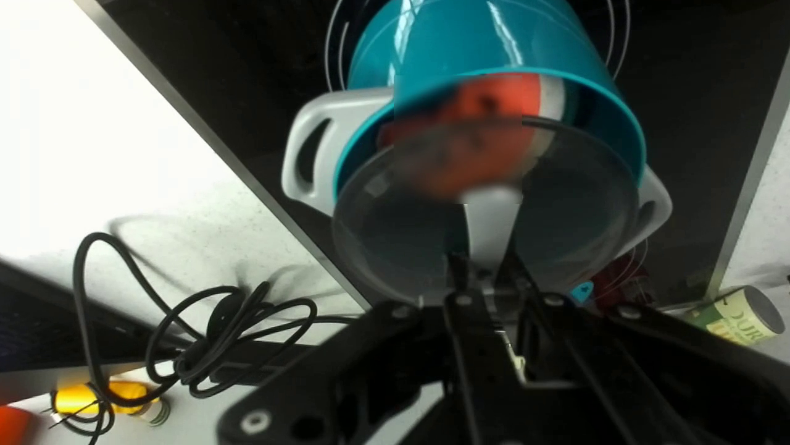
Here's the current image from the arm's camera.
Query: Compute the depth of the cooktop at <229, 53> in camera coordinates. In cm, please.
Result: 22.1 cm
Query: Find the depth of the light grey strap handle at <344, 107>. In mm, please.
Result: 136 mm
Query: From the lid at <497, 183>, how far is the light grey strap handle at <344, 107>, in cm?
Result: 5.4 cm
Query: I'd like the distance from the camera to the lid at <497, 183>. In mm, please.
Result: 146 mm
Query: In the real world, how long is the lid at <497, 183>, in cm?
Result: 10.4 cm
